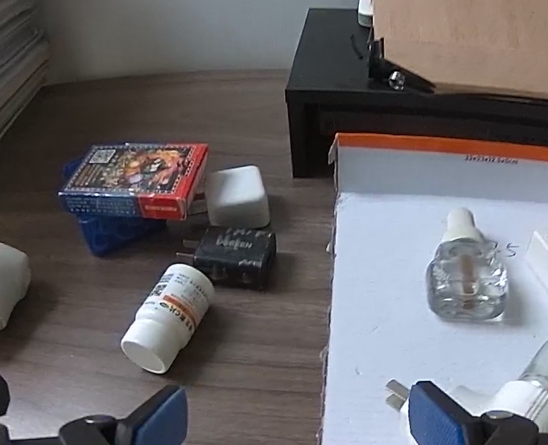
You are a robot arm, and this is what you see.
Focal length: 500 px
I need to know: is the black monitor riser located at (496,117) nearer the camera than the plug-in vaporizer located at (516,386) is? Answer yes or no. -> No
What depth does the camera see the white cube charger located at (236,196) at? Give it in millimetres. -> 331mm
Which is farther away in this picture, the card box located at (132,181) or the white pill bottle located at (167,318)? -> The card box
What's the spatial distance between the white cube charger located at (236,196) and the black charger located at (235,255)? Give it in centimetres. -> 5.0cm
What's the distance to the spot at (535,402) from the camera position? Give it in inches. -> 6.8in
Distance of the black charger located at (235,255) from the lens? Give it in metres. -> 0.296m
